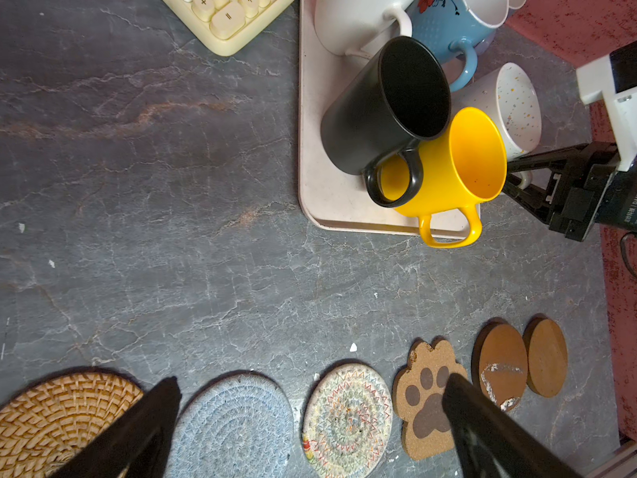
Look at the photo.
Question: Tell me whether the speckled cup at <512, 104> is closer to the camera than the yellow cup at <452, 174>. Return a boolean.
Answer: False

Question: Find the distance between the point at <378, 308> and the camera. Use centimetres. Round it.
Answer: 31 cm.

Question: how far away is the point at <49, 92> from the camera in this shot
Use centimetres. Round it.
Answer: 19 cm.

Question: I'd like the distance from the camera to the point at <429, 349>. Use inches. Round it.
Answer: 13 in.

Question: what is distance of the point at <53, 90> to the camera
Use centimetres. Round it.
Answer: 20 cm.

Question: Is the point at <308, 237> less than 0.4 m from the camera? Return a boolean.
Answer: True

